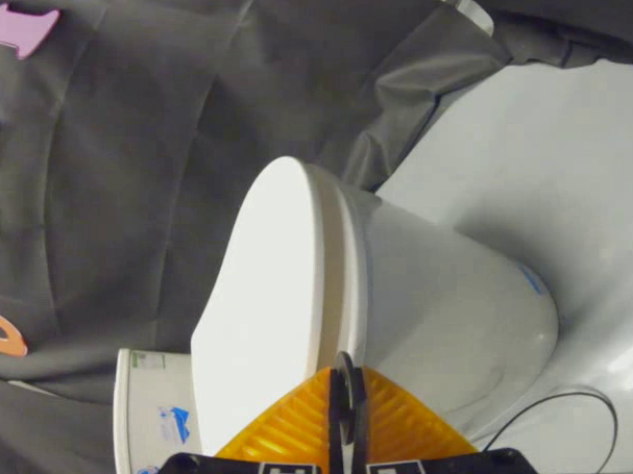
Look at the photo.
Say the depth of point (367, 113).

about 907 mm

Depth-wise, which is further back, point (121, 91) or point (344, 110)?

point (344, 110)

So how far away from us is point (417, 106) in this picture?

about 839 mm

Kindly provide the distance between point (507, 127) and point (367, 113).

about 418 mm

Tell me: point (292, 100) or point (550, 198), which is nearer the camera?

point (550, 198)

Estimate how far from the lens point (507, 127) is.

about 622 mm

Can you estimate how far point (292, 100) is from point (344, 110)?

about 155 mm

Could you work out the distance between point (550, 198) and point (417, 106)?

about 506 mm

